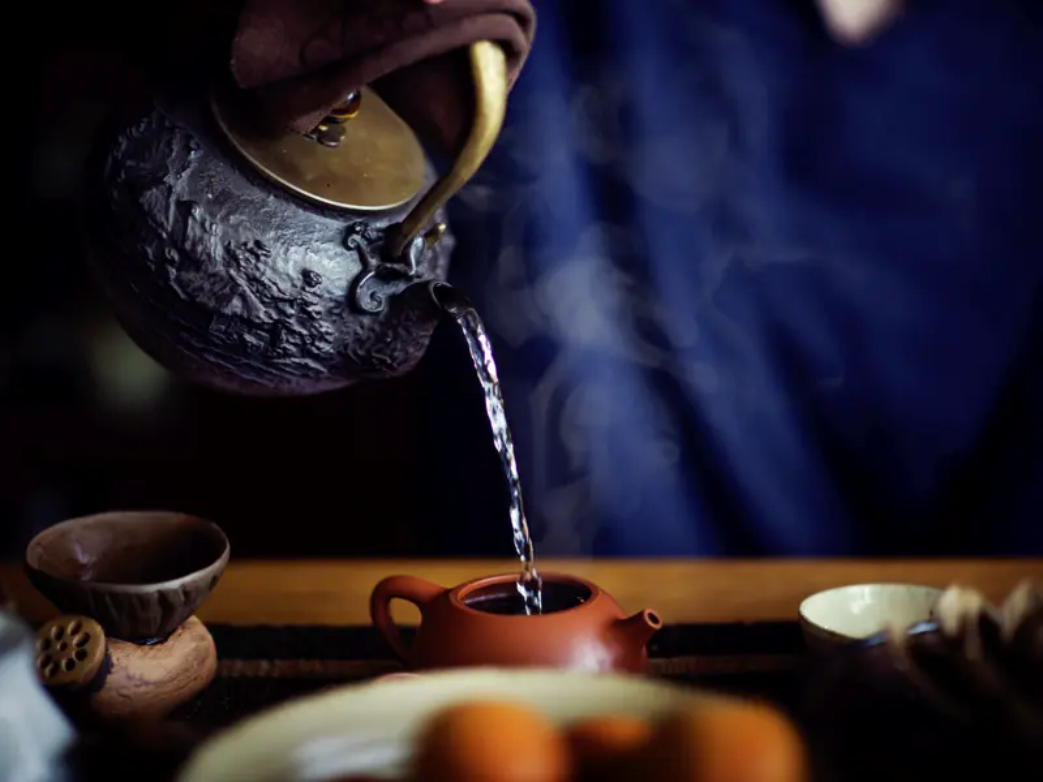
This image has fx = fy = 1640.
wondering how long the dark ceramic cup near (129, 568) is
(Unit: inches)
3.3

Distance of the dark ceramic cup near (129, 568) from the lens (inches)?
28.7

